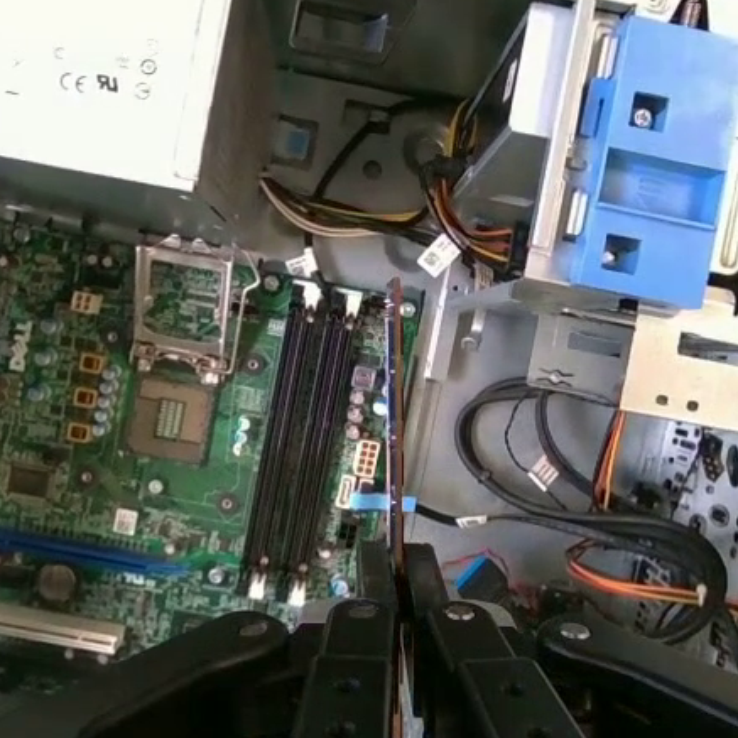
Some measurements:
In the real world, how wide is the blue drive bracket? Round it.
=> 4 cm.
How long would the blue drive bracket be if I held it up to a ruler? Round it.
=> 8 cm.
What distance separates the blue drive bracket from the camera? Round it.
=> 20 cm.
